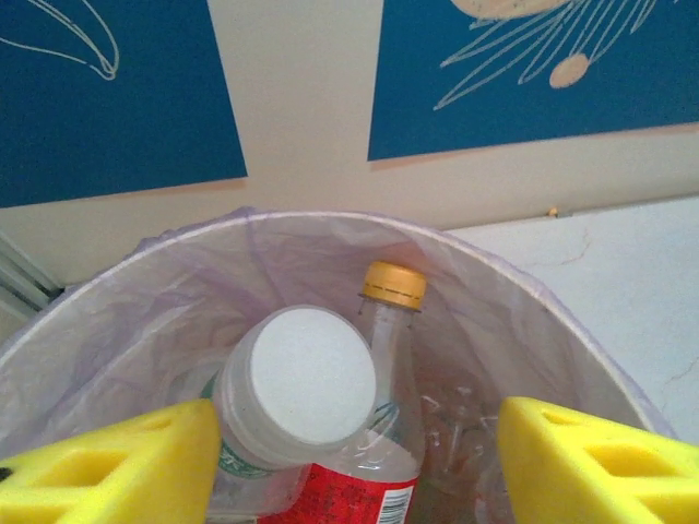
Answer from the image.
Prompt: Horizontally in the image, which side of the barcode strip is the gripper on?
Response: Left.

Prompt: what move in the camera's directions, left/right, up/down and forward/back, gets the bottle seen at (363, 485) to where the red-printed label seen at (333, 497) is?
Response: 1.2 centimetres to the left, 0.5 centimetres down, 0.1 centimetres back.

